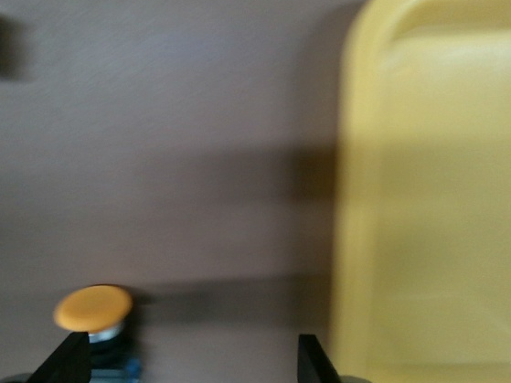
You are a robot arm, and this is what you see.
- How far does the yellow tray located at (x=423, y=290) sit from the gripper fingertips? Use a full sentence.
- The distance separating the yellow tray from the fingertips is 5.6 inches.
